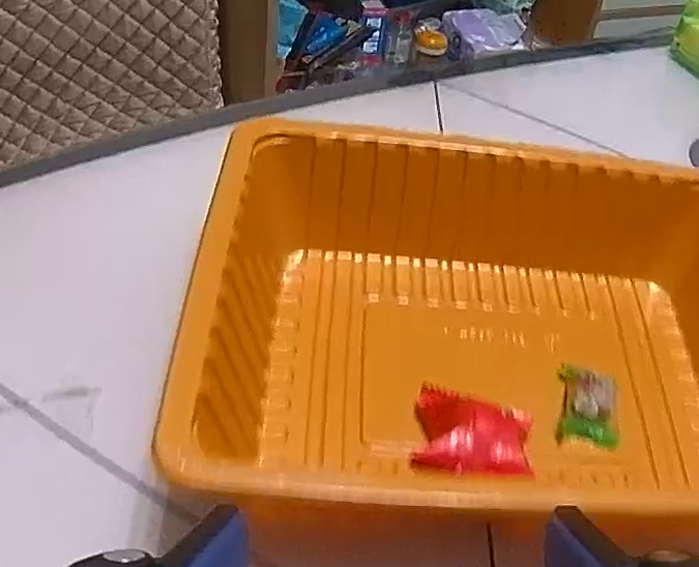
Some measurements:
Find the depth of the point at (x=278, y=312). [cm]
I'd say 38.6 centimeters.
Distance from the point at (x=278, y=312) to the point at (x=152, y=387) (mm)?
I'd say 74 millimeters.
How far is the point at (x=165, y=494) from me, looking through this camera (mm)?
That's 310 millimeters.
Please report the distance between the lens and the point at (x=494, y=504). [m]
Approximately 0.242 meters.
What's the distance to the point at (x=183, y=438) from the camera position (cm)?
Around 25.0 centimeters.
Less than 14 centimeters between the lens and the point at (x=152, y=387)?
nope
